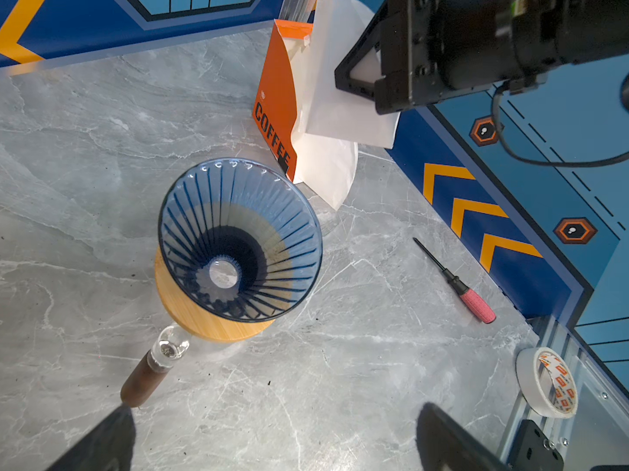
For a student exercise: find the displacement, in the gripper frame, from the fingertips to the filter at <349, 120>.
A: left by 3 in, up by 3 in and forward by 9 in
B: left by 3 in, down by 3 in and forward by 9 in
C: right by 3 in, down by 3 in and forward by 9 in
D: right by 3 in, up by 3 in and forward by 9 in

D

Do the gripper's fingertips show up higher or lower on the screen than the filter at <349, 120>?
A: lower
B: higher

A

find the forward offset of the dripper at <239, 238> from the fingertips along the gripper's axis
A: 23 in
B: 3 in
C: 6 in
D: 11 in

C

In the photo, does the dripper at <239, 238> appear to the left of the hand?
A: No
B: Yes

B

